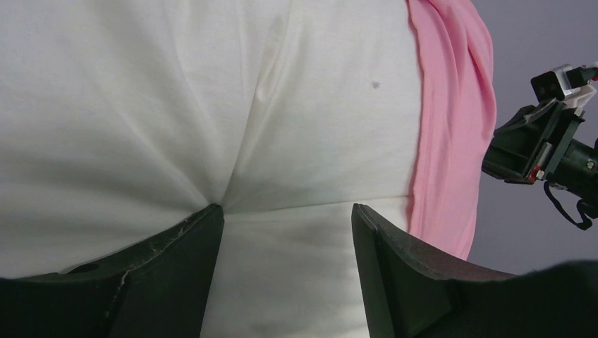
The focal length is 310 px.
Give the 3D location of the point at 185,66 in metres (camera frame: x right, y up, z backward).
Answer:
(-0.045, 0.041, -0.118)

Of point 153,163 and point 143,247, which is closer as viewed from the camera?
point 143,247

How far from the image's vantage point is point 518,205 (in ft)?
2.229

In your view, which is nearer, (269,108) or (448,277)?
(448,277)

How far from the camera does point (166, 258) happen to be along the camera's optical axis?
0.279 ft

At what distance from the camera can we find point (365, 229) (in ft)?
0.388

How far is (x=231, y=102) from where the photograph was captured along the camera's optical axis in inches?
5.09

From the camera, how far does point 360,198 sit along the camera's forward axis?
0.167m

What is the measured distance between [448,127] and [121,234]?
19.0cm

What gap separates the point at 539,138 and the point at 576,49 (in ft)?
1.393

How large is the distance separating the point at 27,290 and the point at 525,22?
88.1cm

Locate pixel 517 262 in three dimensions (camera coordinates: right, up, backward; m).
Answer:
(0.489, -0.204, -0.683)

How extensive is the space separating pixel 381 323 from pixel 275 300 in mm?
62

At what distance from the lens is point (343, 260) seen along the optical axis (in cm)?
15.7

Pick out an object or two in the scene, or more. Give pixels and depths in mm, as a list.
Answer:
- pillowcase (451,105): 195 mm
- pillow (212,105): 125 mm

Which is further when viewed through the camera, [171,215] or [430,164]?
[430,164]

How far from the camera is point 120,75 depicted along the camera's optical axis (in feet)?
0.365

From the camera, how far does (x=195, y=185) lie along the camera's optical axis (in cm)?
12.9
